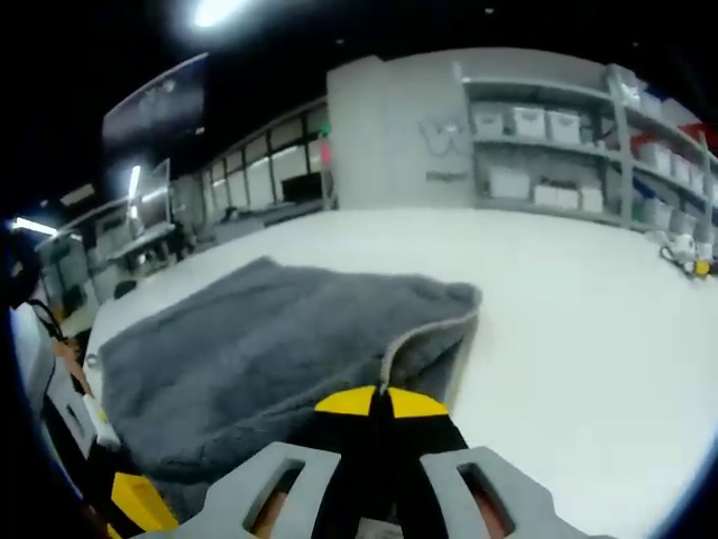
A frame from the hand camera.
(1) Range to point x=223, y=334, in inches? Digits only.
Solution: 7.9
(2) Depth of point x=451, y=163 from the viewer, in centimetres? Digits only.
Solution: 230.6
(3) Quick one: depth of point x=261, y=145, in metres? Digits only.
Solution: 3.721
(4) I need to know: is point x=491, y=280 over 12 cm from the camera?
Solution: yes
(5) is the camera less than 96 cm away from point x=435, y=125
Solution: no
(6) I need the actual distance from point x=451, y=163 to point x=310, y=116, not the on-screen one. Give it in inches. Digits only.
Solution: 99.7
